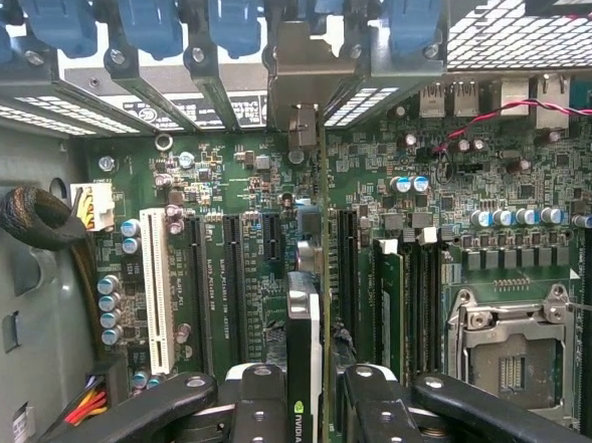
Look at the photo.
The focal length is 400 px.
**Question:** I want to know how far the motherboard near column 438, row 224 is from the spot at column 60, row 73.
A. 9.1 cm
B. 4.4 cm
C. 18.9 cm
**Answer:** C. 18.9 cm

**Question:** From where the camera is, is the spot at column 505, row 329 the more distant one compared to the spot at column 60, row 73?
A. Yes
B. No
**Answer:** A. Yes

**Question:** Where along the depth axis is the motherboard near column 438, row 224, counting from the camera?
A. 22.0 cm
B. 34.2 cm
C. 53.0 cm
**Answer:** A. 22.0 cm

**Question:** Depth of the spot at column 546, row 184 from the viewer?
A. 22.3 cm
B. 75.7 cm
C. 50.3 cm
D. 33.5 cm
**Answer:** A. 22.3 cm

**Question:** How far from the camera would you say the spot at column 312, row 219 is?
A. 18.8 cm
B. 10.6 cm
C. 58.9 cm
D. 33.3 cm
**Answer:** A. 18.8 cm

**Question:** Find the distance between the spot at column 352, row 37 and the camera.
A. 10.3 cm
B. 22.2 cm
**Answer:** A. 10.3 cm

